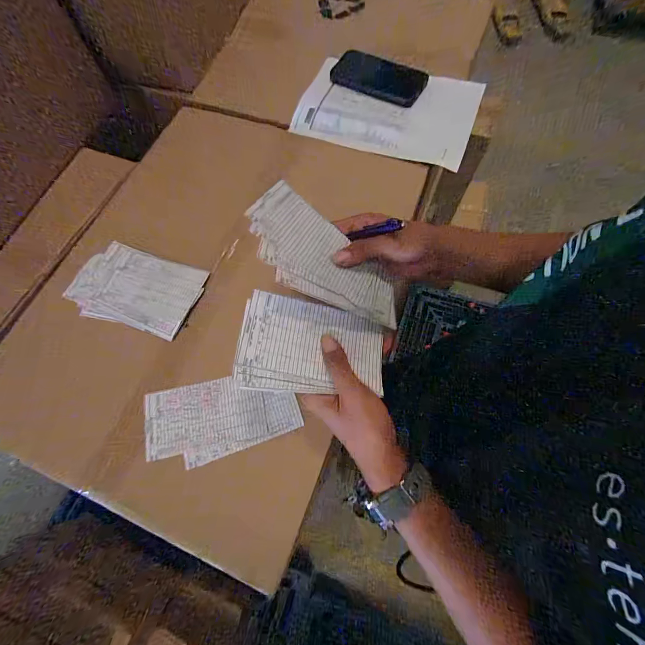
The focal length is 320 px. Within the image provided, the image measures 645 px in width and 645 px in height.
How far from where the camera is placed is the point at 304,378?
1.009 ft

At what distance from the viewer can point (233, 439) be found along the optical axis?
1.227ft

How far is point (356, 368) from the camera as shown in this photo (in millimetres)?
332

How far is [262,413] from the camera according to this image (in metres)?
0.39

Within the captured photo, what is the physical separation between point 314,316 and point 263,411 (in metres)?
0.14

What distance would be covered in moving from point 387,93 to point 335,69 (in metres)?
0.11

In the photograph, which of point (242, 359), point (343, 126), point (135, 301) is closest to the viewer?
point (242, 359)

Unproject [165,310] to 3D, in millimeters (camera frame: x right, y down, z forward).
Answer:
(-211, -16, 428)

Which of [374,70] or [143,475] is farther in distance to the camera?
[374,70]

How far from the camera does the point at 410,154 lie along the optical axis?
514 millimetres

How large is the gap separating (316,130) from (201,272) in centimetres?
31.8

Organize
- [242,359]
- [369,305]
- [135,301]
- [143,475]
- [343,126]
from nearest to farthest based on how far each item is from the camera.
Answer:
1. [242,359]
2. [369,305]
3. [143,475]
4. [135,301]
5. [343,126]

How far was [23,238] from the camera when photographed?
51.6 cm

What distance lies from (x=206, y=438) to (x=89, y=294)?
0.27 m

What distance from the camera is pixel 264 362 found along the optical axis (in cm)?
30.2

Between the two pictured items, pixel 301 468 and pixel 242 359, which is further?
pixel 301 468

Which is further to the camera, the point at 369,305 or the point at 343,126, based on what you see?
the point at 343,126

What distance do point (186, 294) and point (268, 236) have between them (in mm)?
195

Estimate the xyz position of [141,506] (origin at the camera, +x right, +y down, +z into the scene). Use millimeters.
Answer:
(-202, 205, 356)

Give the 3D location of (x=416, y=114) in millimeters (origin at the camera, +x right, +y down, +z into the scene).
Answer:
(161, -356, 548)

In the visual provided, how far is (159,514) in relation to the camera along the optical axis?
0.35 m

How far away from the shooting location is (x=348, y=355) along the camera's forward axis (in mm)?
335

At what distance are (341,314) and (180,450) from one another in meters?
0.25
